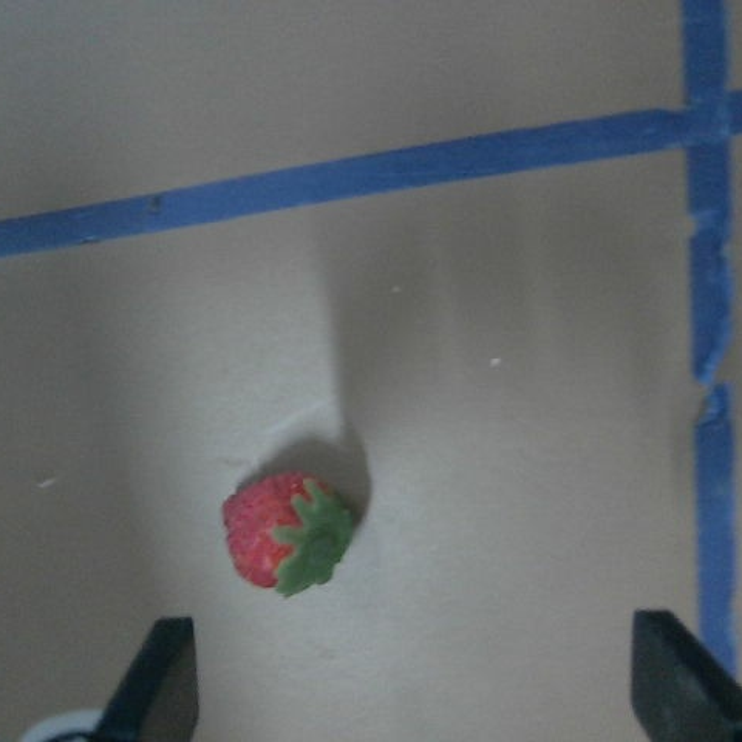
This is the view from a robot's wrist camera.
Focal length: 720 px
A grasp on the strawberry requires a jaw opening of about 32 mm.
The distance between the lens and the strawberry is 177 mm.
